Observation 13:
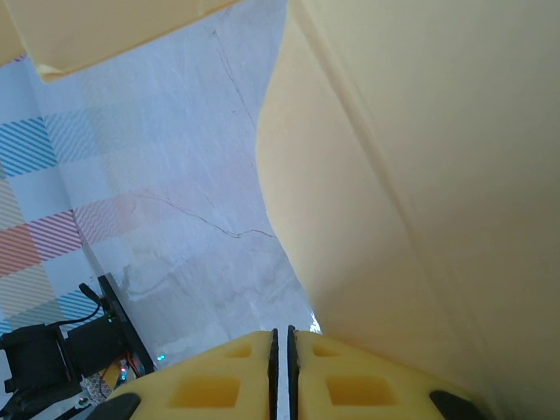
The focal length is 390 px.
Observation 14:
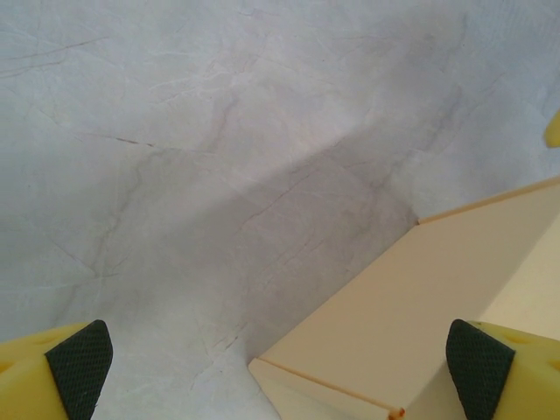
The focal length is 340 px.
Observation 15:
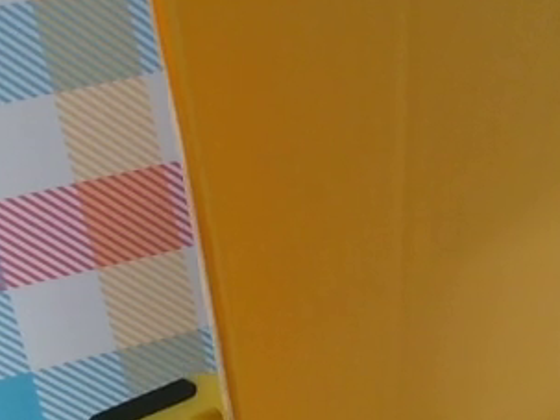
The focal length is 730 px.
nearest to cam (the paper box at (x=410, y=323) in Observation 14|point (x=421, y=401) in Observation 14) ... point (x=421, y=401) in Observation 14
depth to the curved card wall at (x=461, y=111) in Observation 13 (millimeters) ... 49
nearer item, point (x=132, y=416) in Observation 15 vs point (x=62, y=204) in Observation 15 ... point (x=132, y=416) in Observation 15
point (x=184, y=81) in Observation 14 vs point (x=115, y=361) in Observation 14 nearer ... point (x=115, y=361) in Observation 14
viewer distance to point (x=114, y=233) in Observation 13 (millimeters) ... 343
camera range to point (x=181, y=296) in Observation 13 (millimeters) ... 210
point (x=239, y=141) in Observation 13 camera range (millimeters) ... 102
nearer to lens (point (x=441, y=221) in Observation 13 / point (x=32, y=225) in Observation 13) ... point (x=441, y=221) in Observation 13
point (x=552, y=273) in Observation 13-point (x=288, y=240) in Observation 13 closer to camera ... point (x=552, y=273) in Observation 13
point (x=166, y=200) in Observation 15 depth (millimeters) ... 718
